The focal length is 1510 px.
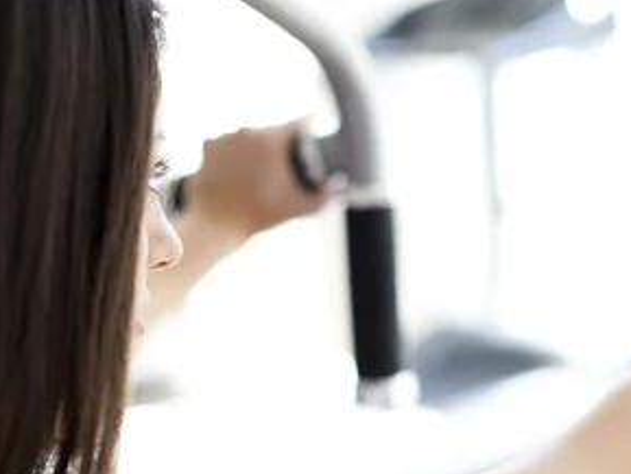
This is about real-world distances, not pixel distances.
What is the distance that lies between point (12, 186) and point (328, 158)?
604 mm

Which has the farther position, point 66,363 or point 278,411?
point 278,411

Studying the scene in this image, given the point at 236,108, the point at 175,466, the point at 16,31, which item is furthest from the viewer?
the point at 236,108

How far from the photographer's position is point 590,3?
7.62ft

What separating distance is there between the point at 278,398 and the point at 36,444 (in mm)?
1642

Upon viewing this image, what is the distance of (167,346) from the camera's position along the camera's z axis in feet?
8.68

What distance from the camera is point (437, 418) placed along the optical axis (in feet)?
6.71

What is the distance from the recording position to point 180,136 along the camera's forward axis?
267cm

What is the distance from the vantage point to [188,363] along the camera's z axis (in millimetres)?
2771

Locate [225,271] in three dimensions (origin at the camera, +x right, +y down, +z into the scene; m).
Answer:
(-0.17, 0.07, 2.95)

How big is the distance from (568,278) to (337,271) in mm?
512

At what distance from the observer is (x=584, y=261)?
2.67 metres

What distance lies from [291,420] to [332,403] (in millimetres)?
217

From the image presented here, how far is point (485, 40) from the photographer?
2.28 meters

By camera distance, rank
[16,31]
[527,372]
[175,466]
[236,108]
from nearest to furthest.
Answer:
[16,31] < [175,466] < [527,372] < [236,108]

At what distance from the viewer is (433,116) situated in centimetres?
292

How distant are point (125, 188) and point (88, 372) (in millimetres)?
91

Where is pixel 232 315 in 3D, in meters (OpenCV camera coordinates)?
(-0.16, 0.15, 2.94)

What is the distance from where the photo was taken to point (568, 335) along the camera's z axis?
2584 mm

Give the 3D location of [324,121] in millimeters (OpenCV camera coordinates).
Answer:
(11, -143, 1873)

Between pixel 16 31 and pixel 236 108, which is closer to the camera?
pixel 16 31

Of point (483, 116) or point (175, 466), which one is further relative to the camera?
point (483, 116)

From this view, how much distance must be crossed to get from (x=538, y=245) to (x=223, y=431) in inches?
36.4
